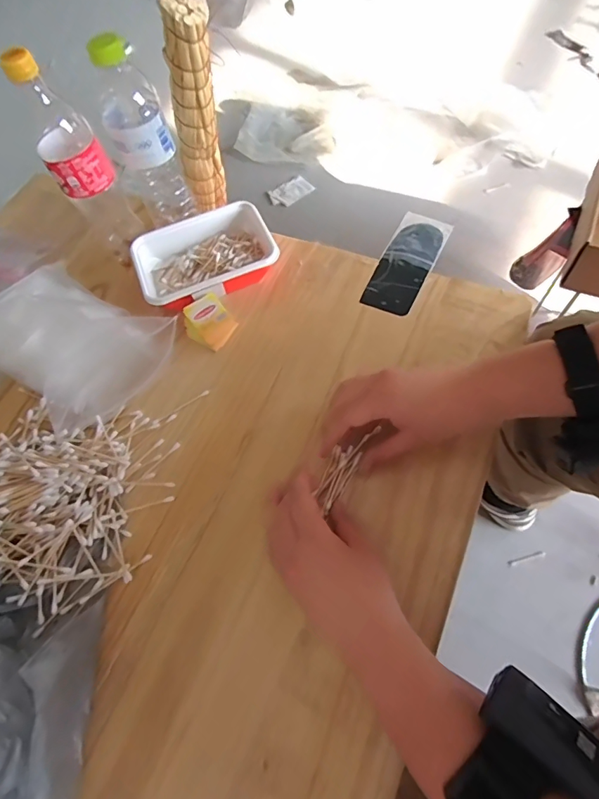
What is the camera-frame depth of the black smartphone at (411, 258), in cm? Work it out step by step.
Opposite edges: (429, 218), (382, 311)
Real size parallel to the image plane ≈ 13.2 cm
Apparent size = √((429 − 382)² + (311 − 218)²) = 104 px
Focal length ≈ 440 px
Depth = focal length × real size / apparent size = 440 × 13.2 / 104 = 55.8 cm
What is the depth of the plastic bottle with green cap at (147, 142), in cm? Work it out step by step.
Opposite edges: (101, 33), (172, 224)
Real size parallel to the image plane ≈ 23.4 cm
Apparent size = √((172 − 101)² + (224 − 33)²) = 204 px
Depth = focal length × real size / apparent size = 440 × 23.4 / 204 = 50.5 cm
